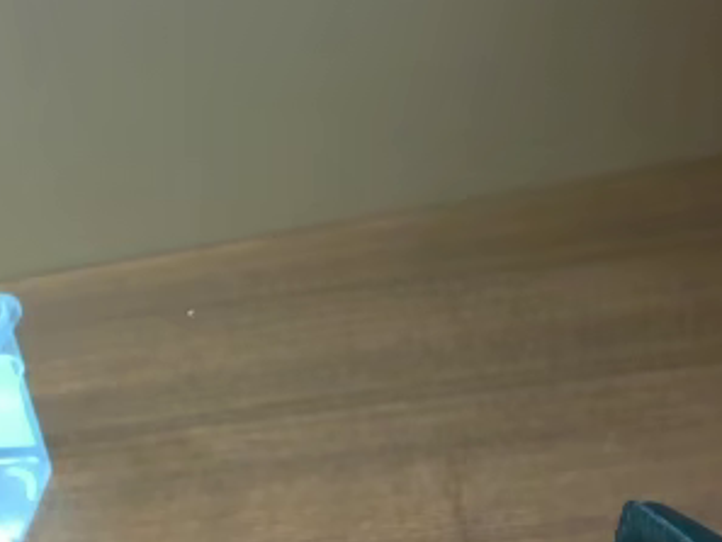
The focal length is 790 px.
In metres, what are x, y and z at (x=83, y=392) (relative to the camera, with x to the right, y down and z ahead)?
(-0.167, 0.074, 0.459)

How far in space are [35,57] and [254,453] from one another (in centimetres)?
32.7

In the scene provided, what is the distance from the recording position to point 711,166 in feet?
2.131

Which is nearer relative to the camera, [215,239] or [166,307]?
[166,307]

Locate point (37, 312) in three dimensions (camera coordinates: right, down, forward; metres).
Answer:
(-0.240, 0.031, 0.557)

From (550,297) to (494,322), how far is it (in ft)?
0.140

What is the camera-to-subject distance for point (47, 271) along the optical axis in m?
0.606

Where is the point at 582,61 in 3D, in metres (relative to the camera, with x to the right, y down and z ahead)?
(0.157, -0.152, 0.600)

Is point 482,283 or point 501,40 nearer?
point 482,283

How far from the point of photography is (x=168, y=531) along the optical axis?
355mm

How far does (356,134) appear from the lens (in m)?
0.593

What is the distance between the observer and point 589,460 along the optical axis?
37.6 cm

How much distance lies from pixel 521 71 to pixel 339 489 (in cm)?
35.5

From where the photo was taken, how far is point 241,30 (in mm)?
542

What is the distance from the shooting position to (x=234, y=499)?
0.369 meters

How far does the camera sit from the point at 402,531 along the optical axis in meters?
0.346

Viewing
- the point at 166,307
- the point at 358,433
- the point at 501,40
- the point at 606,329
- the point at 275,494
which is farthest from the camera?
the point at 501,40

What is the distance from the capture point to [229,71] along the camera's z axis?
1.819ft

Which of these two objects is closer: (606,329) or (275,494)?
(275,494)

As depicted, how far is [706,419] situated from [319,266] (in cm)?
26.8

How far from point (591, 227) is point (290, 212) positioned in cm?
21.6

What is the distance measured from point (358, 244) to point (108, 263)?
0.200 meters

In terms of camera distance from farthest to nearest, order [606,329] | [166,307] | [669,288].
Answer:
[166,307] → [669,288] → [606,329]
